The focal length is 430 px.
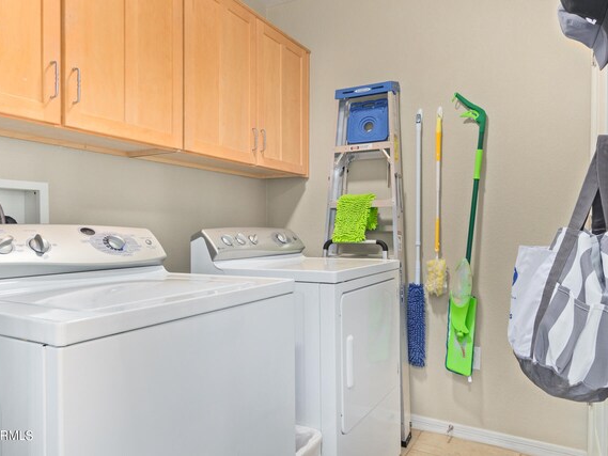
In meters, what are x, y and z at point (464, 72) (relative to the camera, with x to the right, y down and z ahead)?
(0.91, -0.88, 2.46)

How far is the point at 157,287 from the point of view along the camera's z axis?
1216 millimetres

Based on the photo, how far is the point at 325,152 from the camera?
9.34ft

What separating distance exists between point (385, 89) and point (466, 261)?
109 centimetres

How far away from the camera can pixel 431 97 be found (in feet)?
8.34

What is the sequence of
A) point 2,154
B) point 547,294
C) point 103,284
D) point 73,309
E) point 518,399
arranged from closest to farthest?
point 73,309 < point 547,294 < point 103,284 < point 2,154 < point 518,399

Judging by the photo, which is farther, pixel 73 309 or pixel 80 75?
pixel 80 75

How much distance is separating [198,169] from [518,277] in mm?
1768

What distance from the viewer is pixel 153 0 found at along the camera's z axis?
1.70 m

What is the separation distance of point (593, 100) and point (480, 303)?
1.16 meters

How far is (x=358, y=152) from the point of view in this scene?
270 cm

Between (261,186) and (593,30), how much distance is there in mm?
2136

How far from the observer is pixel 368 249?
2.73m

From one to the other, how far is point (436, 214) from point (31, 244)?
2006 millimetres

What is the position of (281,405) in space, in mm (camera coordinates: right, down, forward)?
(-67, 529, 1293)

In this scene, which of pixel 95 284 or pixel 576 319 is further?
pixel 95 284

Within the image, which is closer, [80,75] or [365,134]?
[80,75]

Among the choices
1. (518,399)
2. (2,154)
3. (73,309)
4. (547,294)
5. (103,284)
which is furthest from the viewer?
(518,399)

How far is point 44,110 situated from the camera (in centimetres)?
135

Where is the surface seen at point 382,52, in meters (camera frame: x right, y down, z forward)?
(0.48, -1.08, 2.68)

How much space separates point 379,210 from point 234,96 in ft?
3.64

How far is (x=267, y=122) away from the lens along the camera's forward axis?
2.44 metres

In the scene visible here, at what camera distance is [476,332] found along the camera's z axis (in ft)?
7.97
